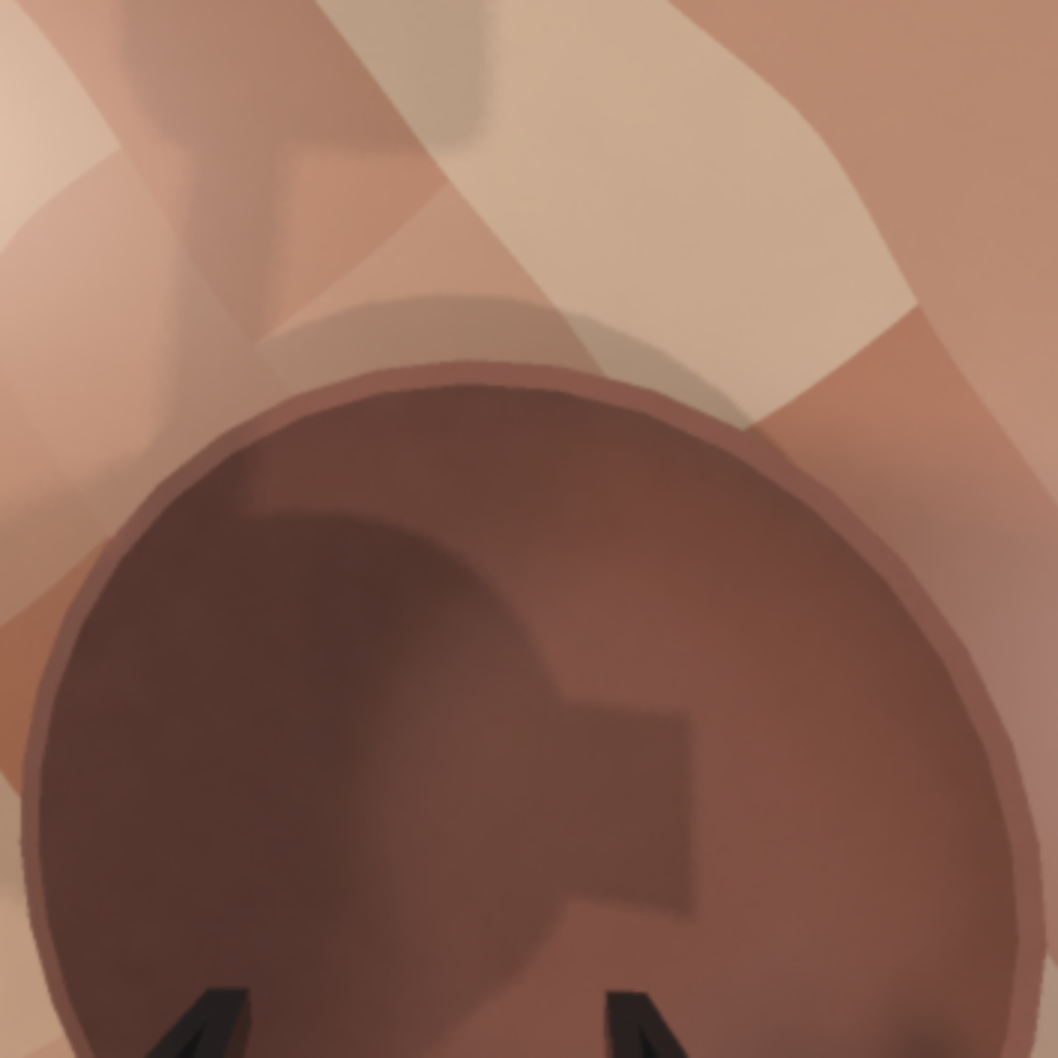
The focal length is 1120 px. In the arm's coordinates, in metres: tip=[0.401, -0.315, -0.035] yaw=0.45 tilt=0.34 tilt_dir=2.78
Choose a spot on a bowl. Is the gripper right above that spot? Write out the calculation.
Bowl: pixel (521, 748)
Where the gripper would land: (523, 846)
Offset right in the picture ~ 0.000 m
Offset up in the picture ~ 0.016 m
Picture right, in the arm's axes = (cos(yaw), sin(yaw)) = (cos(0.45), sin(0.45)) = (0.900, 0.435)
Picture up, in the arm's axes = (-sin(yaw), cos(yaw)) = (-0.435, 0.900)
Move = offset right * picture right + offset up * picture up = 0.000 * (0.900, 0.435) + 0.016 * (-0.435, 0.900) = (-0.007, 0.014) m
Goal = tip + move = (0.401, -0.315) + (-0.007, 0.014) = (0.394, -0.301) m
Length of the move = sqrt((-0.007)**2 + 0.014**2) = 0.016 m
Lined up (within 0.02 m)? 0.016 < 0.02, so yes
